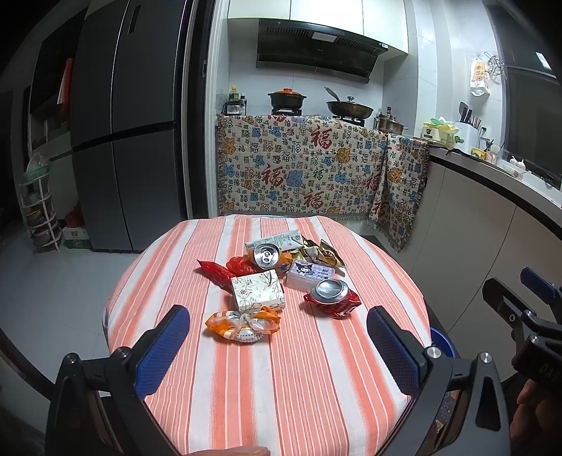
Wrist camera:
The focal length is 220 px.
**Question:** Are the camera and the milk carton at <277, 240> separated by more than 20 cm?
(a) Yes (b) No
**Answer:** (a) Yes

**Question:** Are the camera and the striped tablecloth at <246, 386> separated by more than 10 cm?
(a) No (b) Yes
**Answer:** (b) Yes

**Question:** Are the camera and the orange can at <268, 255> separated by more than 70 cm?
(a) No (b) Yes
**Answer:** (a) No

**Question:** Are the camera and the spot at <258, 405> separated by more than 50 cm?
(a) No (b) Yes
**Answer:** (a) No

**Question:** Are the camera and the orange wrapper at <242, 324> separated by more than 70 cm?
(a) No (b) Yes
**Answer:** (a) No

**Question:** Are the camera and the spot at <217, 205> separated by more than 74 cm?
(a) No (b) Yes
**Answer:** (b) Yes

